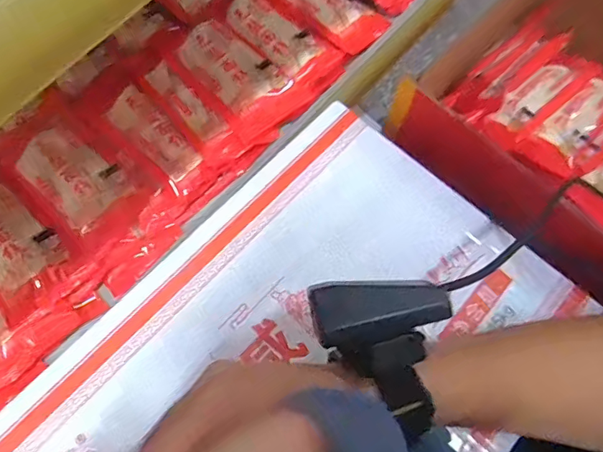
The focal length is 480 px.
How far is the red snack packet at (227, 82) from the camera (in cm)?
47.4
